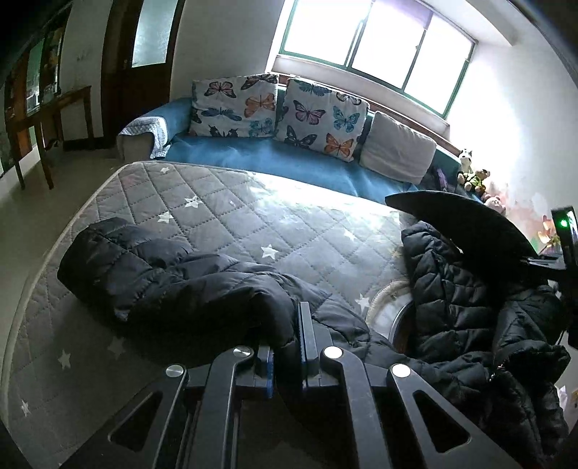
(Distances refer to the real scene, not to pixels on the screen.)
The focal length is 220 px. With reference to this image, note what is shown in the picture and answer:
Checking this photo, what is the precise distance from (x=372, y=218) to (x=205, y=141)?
4.531ft

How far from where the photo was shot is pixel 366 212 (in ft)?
1.415

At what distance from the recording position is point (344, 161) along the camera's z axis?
1696 mm

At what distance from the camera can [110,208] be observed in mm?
272

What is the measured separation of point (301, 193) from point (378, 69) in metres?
3.224

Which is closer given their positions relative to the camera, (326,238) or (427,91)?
(326,238)

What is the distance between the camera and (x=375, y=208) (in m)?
0.456

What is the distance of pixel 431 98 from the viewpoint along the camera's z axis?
2313 mm

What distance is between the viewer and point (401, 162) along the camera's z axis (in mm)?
1754

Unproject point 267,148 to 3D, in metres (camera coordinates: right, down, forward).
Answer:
(-0.143, -0.722, 1.469)

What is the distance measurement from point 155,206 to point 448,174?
2.817m

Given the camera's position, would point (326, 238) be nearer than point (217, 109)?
Yes

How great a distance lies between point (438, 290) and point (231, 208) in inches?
13.26

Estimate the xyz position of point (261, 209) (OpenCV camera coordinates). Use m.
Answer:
(-0.043, -0.065, 0.350)

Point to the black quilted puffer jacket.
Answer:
(173,285)

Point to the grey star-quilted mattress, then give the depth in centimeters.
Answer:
[224,217], 31.5 centimeters

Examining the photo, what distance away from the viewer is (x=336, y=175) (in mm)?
1421

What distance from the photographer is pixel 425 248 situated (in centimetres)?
33.9

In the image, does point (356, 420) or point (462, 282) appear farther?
point (462, 282)
